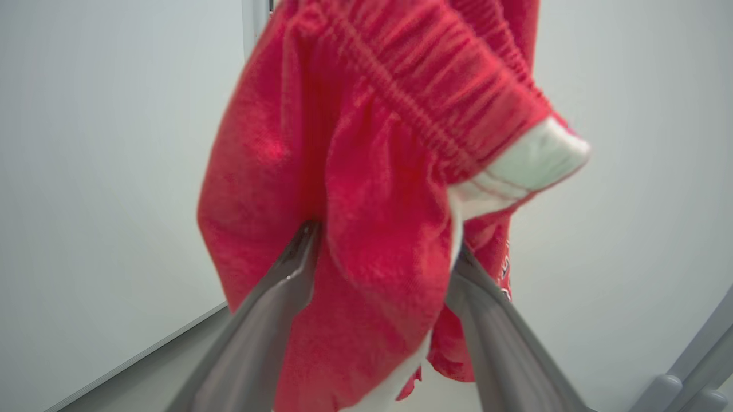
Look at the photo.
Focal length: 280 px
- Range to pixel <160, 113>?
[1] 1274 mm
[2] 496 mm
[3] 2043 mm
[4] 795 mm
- 2
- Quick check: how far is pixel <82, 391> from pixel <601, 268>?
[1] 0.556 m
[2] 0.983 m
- 2
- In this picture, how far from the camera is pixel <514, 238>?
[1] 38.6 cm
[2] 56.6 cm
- 2
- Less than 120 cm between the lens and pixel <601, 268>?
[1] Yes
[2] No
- 1
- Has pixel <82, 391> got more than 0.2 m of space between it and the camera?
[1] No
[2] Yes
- 2
